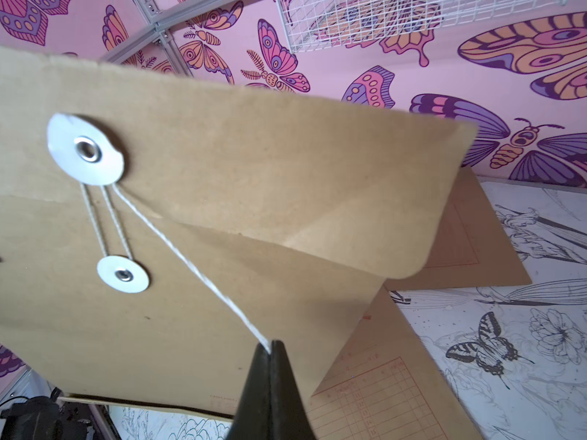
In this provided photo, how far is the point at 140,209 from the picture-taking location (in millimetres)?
89

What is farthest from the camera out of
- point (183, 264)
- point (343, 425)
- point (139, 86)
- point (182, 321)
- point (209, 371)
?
point (343, 425)

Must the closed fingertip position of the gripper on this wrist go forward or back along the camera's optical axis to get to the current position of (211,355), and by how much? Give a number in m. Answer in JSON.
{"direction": "forward", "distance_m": 0.064}

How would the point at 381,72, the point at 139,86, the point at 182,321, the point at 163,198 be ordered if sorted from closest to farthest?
the point at 139,86, the point at 163,198, the point at 182,321, the point at 381,72

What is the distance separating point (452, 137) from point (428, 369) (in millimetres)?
393

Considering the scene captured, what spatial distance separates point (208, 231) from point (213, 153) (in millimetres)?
30

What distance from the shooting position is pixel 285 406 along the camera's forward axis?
0.065 meters

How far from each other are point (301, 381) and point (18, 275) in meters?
0.173

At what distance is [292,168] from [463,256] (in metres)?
0.466

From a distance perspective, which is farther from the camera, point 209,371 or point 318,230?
point 209,371

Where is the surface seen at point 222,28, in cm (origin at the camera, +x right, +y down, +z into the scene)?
(-17.3, -43.3, 57.7)

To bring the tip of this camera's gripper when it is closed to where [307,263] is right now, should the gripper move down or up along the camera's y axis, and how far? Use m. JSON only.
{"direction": "up", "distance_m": 0.033}

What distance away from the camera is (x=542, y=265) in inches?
16.14

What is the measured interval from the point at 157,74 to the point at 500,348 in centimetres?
47.8

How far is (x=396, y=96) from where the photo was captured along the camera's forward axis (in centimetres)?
50.9

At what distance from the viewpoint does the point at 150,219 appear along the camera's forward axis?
0.302 ft

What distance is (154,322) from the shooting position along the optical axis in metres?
0.137

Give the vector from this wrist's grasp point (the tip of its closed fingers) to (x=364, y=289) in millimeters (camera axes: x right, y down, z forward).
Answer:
(39, -22, 12)

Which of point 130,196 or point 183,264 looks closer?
point 130,196

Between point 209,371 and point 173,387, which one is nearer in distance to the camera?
point 209,371

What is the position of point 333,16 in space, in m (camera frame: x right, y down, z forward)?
(0.071, -0.348, 0.457)

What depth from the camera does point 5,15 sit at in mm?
423

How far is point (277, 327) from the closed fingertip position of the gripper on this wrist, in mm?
32

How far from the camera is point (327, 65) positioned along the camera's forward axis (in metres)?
0.528

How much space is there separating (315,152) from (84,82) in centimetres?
7.0

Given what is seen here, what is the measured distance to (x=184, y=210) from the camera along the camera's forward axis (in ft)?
0.289

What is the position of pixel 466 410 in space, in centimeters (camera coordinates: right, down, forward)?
(21.5, 22.3, 34.0)
